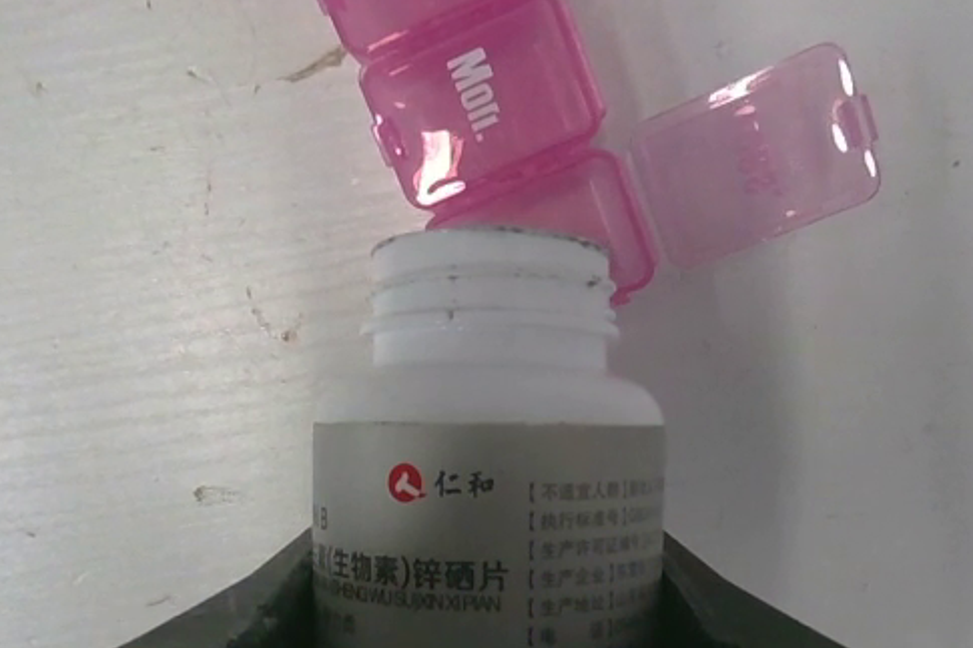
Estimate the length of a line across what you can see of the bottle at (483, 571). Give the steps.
Actual size ~ 4.6 cm
Edges: (315, 571), (661, 571)
Apparent size = 661 - 315 = 346 px
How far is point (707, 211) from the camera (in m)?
0.14
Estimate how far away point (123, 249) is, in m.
0.17
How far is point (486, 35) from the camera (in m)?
0.14
